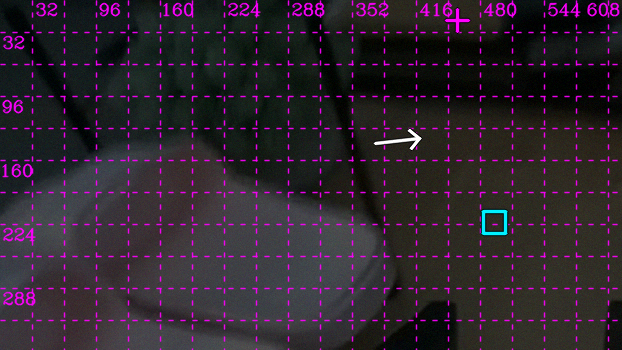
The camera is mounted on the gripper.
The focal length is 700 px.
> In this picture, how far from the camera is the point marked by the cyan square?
roughly 41.8 centimeters
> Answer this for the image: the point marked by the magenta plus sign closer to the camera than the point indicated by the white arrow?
no
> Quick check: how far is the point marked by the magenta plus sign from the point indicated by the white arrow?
roughly 13.9 centimeters
